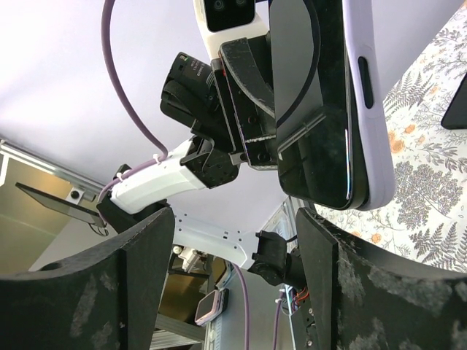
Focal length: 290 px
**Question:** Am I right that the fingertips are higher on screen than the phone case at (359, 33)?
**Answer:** no

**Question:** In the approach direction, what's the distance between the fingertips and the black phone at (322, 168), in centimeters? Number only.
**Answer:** 0.6

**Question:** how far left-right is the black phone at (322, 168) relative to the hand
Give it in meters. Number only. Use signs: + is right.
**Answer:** 0.041

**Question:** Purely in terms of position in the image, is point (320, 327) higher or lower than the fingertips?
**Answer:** lower

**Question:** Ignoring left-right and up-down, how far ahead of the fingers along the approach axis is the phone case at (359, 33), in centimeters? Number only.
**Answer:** 2.7

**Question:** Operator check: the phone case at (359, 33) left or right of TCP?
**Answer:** right

